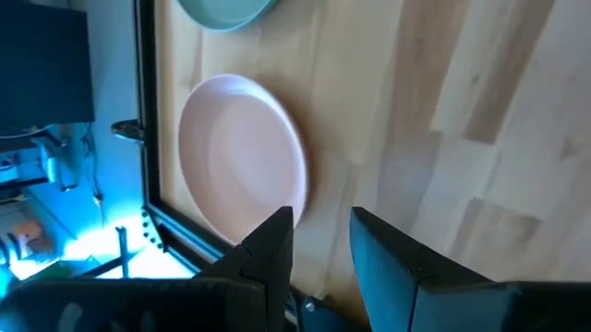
Question: i need the depth for the spot at (501, 191)
Answer: about 8.3 inches

Question: i need the depth for the spot at (553, 109)
Answer: about 7.3 inches

Question: i need the depth for the spot at (466, 15)
Answer: about 7.8 inches

Question: i need the depth for the spot at (162, 148)
Answer: about 17.8 inches

Question: i need the depth for the spot at (135, 217)
Answer: about 103.4 inches

Question: i need the depth for the spot at (115, 184)
Answer: about 105.8 inches

Question: At what distance from the camera does the spot at (264, 152) appear?
Answer: about 13.1 inches

